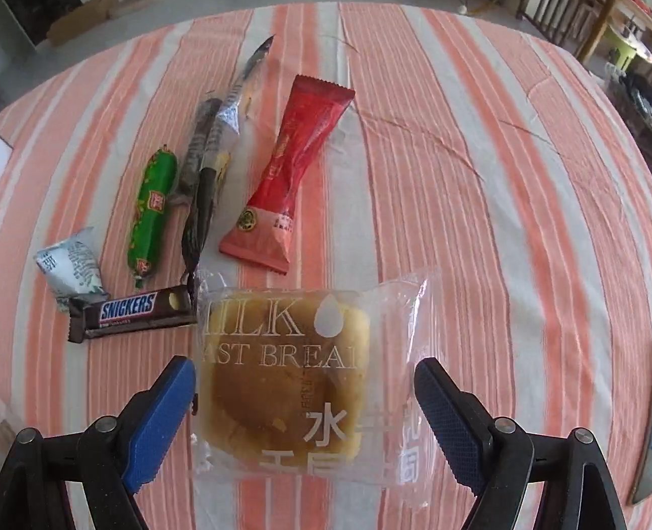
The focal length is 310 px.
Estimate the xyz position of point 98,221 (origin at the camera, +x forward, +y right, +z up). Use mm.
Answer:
(164, -152, 31)

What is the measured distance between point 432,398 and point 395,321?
53 millimetres

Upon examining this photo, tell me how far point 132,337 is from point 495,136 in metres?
0.265

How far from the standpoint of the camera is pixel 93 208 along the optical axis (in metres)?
0.168

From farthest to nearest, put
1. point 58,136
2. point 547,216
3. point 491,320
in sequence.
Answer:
point 58,136, point 547,216, point 491,320

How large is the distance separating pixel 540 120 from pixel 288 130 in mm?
214

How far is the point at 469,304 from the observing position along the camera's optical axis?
0.145 metres

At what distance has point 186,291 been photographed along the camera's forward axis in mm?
135

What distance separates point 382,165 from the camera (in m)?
0.172

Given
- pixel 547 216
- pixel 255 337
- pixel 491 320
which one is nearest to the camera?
pixel 255 337

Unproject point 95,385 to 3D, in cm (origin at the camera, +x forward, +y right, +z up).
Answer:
(13.0, -13.0, -6.8)

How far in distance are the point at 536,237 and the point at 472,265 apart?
5.5 centimetres

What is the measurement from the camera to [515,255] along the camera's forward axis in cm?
15.3

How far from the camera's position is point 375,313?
14.1 cm

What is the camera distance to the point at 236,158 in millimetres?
176

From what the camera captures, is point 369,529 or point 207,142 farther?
point 207,142

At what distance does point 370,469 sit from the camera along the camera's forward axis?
0.119 meters

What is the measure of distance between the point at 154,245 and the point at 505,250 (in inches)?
7.67

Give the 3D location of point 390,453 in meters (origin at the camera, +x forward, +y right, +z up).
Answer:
(0.121, 0.032, -0.086)

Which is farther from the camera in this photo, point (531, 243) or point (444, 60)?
point (444, 60)

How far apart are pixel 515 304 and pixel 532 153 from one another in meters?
0.120

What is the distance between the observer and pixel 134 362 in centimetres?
13.5

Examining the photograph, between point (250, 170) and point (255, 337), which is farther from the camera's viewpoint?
point (250, 170)
